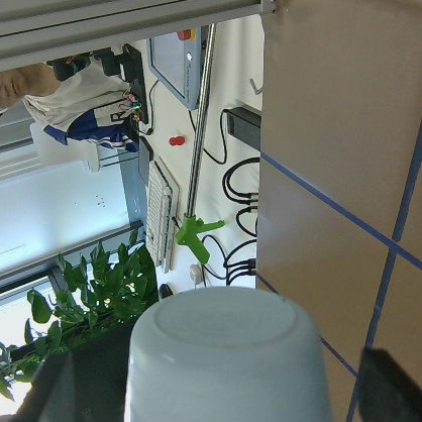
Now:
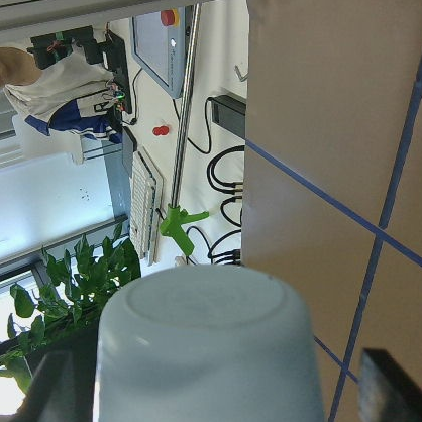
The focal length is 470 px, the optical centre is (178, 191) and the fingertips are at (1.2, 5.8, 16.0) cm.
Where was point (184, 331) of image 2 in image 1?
[205, 349]
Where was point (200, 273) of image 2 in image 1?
[219, 295]
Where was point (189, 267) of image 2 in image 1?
[208, 289]
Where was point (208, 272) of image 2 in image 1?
[227, 294]
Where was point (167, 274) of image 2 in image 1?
[189, 295]
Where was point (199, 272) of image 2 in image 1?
[218, 294]
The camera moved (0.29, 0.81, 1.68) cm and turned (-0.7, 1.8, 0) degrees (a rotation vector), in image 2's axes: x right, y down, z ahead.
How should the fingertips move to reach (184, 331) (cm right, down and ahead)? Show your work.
In image 1: (205, 349)
Lens distortion: small, but there's too little parallax to triangulate reliably
Depth by eye ≈ 11.5 cm
Right of the camera = (x - centre x) · depth / focal length = (184 - 178) · 11.5 / 470 = 0.1 cm
Down from the camera = (y - centre y) · depth / focal length = (331 - 191) · 11.5 / 470 = 3.4 cm
Offset = (right, down, depth) - fingertips = (0.1, 3.4, 11.5) - (1.2, 5.8, 16.0) = (-1.1, -2.4, -4.5) cm
Would closing now pinch that exact spot? no
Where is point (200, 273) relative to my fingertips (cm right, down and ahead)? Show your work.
In image 1: (219, 295)
Lens distortion: small
With the camera's turn undone = (219, 295) rotated by (0.7, -1.8, 0) degrees = (204, 289)
Parallax in y = 289 - 273 = 16 px
Pixels from centre = 289 - 191 = 98 px
Depth = (focal length · move down - pixels from centre · move ahead) / parallax = (470 · 0.81 - 98 · 1.68) / 16 = (380.7 - 164.64) / 16 = 216.06 / 16 = 13.5 cm
Right of the camera = (x - centre x) · depth / focal length = (200 - 178) · 13.5 / 470 = 0.6 cm
Down from the camera = (y - centre y) · depth / focal length = (273 - 191) · 13.5 / 470 = 2.4 cm
Offset = (right, down, depth) - fingertips = (0.6, 2.4, 13.5) - (1.2, 5.8, 16.0) = (-0.6, -3.4, -2.5) cm
Would closing now pinch that exact spot? no
